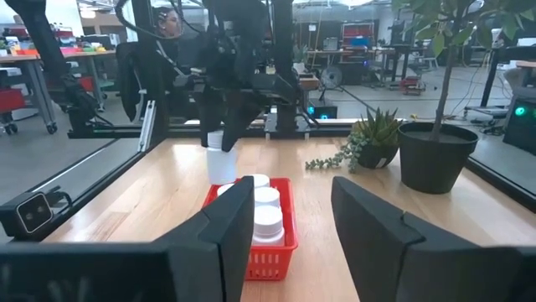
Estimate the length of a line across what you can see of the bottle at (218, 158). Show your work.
Actual size ~ 4.0 cm
Endpoints: (207, 158), (236, 158)
Size in pixels = 236 - 207 = 29 px
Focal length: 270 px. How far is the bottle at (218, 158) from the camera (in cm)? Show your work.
Distance from the camera = focal length * actual size / size in pixels = 270 * 4.0 / 29 = 37.2 cm
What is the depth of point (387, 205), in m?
0.078
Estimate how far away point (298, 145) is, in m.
0.693
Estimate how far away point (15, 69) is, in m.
3.319
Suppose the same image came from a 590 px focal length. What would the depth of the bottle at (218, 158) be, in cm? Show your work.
Distance from the camera = focal length * actual size / size in pixels = 590 * 4.0 / 29 = 81.4 cm
